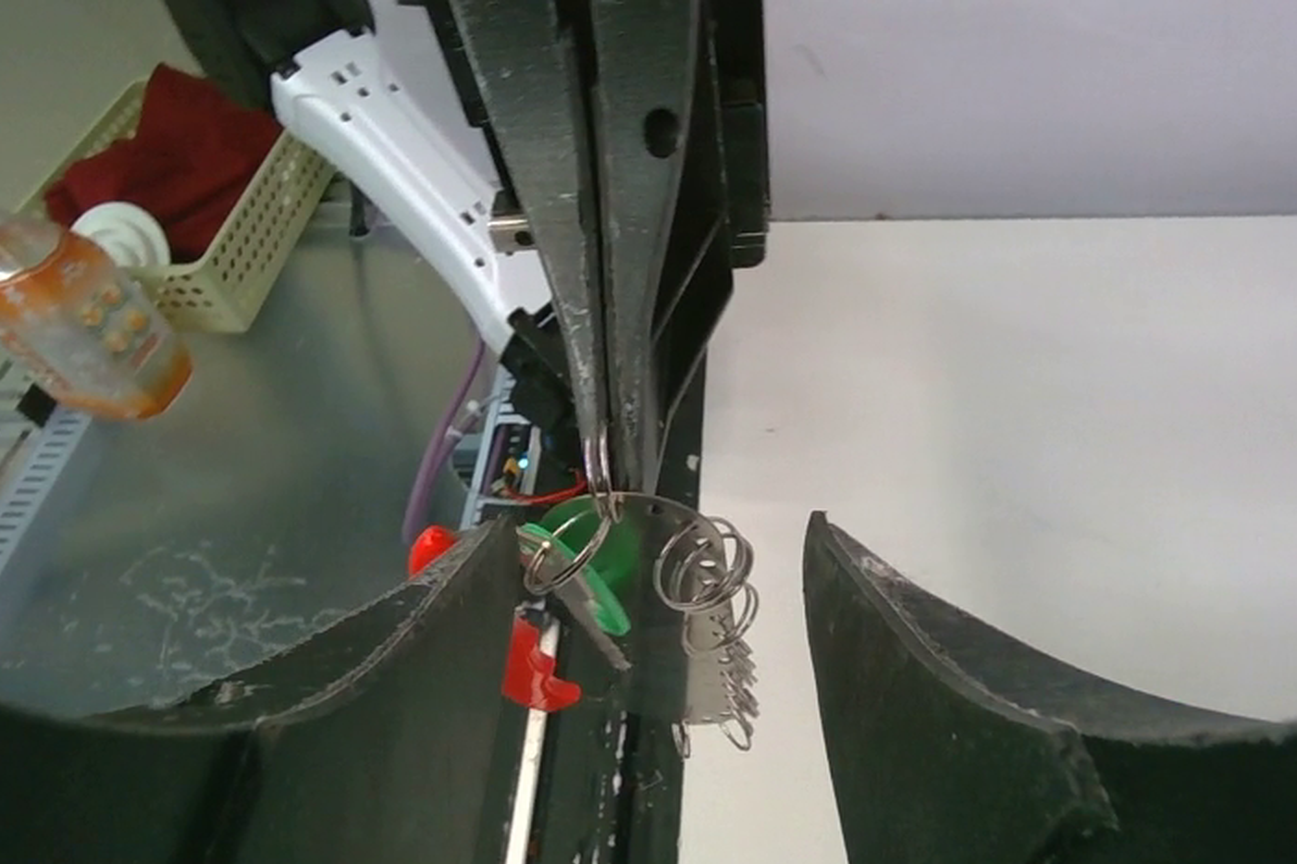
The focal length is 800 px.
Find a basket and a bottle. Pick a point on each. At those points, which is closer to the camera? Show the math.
Basket: at (211, 295), depth: about 64.2 cm
Bottle: at (36, 285), depth: about 52.4 cm
Compare the depths: 52.4 < 64.2
Closer to the camera: bottle
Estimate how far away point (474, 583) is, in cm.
11.4
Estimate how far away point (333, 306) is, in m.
0.70
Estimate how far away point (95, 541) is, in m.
0.57
